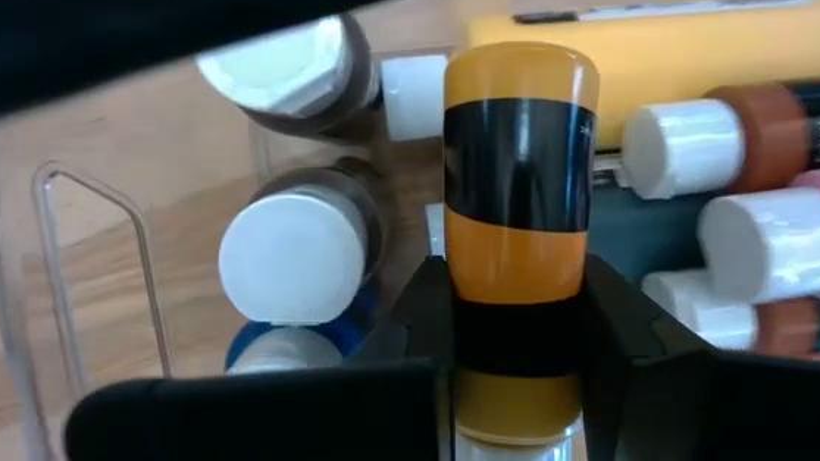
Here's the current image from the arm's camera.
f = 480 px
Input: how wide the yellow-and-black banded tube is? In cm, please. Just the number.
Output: 2.7
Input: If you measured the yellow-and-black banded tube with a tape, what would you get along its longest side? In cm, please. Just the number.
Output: 4.6
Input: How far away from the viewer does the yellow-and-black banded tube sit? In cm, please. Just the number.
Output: 8.3
